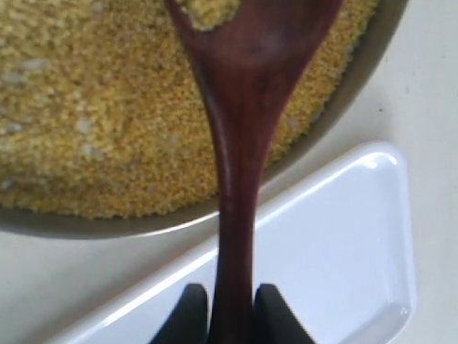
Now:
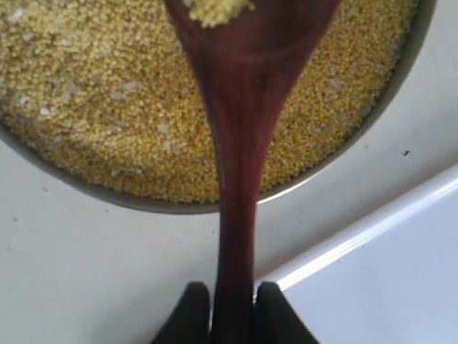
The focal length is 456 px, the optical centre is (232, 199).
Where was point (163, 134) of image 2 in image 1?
[81, 134]
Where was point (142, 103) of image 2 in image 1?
[52, 91]
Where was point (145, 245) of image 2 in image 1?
[8, 250]
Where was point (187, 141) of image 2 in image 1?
[113, 144]
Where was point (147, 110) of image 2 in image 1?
[58, 100]
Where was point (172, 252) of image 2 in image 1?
[45, 255]
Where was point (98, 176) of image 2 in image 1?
out of view
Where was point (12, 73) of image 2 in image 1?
out of view
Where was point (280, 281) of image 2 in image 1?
[171, 277]
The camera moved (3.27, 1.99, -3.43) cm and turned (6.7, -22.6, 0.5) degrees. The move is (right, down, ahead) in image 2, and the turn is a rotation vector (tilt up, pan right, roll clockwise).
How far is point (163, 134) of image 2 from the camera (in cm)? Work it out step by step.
In image 1: (81, 134)
Lens distortion: small
With the camera's turn undone = (81, 134) rotated by (-6.7, 22.6, -0.5) degrees = (267, 191)
Parallax in x = 267 - 163 = 104 px
Pixels from centre = 267 - 232 = 35 px
Depth = (focal length × move right - pixels from centre × move ahead) / parallax = (456 × 3.27 - 35 × (-3.43)) / 104 = (1491.12 - (-120.05)) / 104 = 1611.17 / 104 = 15.5 cm
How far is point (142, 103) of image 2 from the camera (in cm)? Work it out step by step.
In image 1: (52, 91)
Lens distortion: small
With the camera's turn undone = (52, 91) rotated by (-6.7, 22.6, -0.5) degrees = (242, 153)
Parallax in x = 242 - 142 = 100 px
Pixels from centre = 242 - 232 = 10 px
Depth = (focal length × move right - pixels from centre × move ahead) / parallax = (456 × 3.27 - 10 × (-3.43)) / 100 = (1491.12 - (-34.3)) / 100 = 1525.42 / 100 = 15.3 cm
